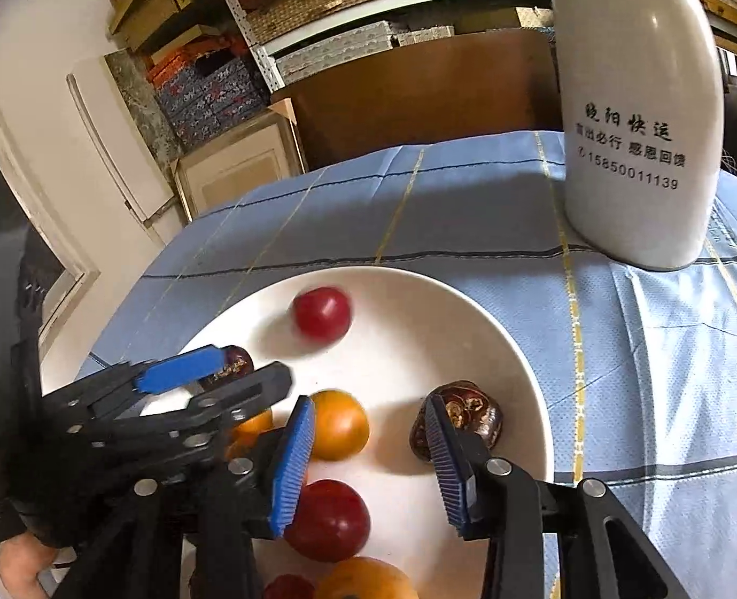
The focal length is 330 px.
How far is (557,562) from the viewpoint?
91 millimetres

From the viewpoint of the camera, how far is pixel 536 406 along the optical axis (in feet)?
0.39

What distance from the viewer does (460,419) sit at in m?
0.13

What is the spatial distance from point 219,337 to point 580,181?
0.976 ft

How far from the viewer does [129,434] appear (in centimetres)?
8.2

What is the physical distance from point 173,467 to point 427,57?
3.393ft

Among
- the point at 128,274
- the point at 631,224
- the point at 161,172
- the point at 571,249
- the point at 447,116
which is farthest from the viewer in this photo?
the point at 161,172

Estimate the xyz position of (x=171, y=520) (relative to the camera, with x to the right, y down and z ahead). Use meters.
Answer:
(-0.047, 0.051, 0.055)

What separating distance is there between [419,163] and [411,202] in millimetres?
97

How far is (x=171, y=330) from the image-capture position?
326 mm

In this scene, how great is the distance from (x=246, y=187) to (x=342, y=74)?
0.55m

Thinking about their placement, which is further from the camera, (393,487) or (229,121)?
(229,121)

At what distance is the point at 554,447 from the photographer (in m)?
0.13

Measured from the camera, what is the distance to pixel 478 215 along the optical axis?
11.12 inches

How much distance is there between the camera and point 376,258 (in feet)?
0.94

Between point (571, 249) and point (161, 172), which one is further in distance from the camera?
point (161, 172)

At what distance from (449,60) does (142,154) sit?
1.24 meters

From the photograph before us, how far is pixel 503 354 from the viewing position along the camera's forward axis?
145 millimetres

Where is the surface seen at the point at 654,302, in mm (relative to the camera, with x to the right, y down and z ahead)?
(189, -2, 156)

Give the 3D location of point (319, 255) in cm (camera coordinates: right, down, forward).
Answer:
(-4.8, -4.4, 32.3)

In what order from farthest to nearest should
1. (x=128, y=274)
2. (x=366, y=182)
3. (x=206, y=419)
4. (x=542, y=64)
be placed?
(x=128, y=274)
(x=542, y=64)
(x=366, y=182)
(x=206, y=419)

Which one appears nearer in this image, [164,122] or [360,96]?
[360,96]

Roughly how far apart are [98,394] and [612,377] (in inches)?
10.77
